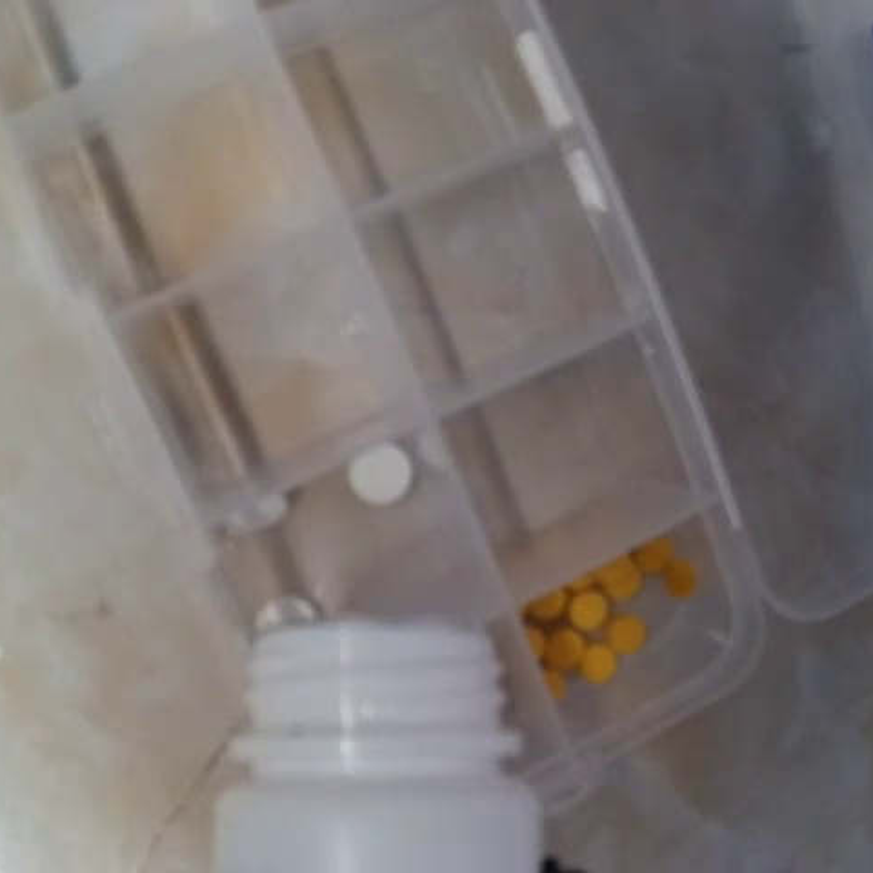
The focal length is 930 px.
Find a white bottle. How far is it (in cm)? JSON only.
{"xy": [375, 750], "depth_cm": 8.4}
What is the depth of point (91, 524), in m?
0.12
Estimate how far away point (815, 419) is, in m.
0.14
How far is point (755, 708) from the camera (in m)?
0.14
